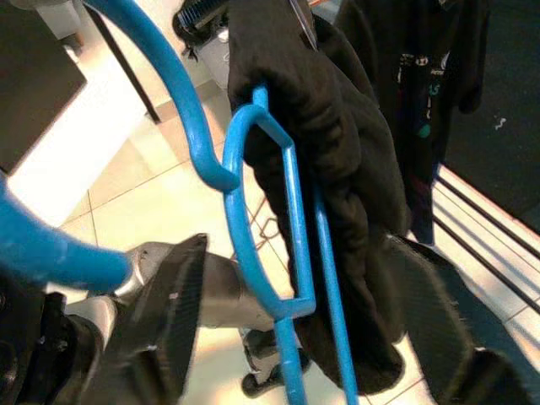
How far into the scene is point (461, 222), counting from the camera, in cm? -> 93.0 cm
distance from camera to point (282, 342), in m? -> 0.151 m
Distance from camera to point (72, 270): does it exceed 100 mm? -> no
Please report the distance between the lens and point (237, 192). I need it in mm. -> 121 mm
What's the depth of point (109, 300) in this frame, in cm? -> 29.3 cm
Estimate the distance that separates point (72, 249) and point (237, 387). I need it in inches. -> 34.8 in
